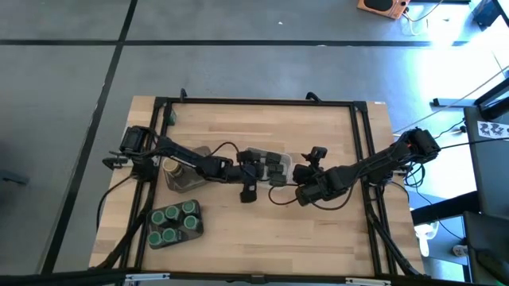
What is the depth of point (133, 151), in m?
0.69
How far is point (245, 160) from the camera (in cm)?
94.6
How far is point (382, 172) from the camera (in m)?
0.89
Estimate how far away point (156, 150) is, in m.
0.69
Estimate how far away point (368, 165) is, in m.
0.70
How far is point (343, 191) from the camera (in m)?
0.72
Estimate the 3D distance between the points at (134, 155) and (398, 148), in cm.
70.3
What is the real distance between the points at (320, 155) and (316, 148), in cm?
2.8
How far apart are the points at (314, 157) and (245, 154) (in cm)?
25.5
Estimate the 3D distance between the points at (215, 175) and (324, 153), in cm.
37.4
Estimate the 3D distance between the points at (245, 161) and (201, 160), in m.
0.21
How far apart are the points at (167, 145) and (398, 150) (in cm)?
62.0
